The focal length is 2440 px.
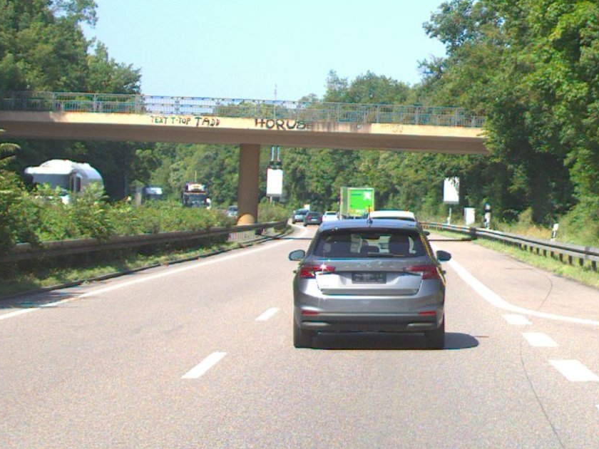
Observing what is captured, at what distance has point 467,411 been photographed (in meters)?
18.6

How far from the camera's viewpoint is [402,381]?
21.8 m

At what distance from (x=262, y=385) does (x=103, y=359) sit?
11.8 ft

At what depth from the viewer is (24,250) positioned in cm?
4380

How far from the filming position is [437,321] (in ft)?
84.2

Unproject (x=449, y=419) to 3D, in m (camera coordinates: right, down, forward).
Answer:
(1.11, 1.43, 18.04)

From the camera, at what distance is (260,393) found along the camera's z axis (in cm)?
2051

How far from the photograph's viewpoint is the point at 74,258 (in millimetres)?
51516

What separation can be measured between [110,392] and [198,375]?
1.94m

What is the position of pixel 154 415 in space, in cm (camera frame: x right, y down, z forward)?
(-106, 140, 1799)

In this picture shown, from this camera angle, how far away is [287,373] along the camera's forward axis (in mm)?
22623

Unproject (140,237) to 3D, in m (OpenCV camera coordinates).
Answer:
(-4.03, 0.34, 62.23)

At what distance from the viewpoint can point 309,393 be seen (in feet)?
67.0

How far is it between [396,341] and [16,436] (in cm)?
1210

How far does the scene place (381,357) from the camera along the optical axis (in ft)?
83.0
